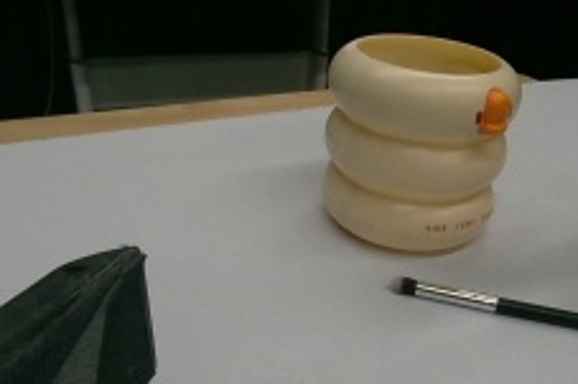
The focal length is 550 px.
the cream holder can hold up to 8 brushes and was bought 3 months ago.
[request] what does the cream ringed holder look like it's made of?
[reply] it looks like it's made of smooth, shiny plastic.
[request] 3.8 cm of clearance, enough for the cream holder located at (x=416, y=148)?
[reply] no
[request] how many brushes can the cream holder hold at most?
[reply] it can hold up to 8 brushes.
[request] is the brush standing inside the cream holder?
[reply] no, it's lying on the table.
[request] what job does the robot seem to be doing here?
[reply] it looks like it may be about to pick up the brush and put it in the holder.
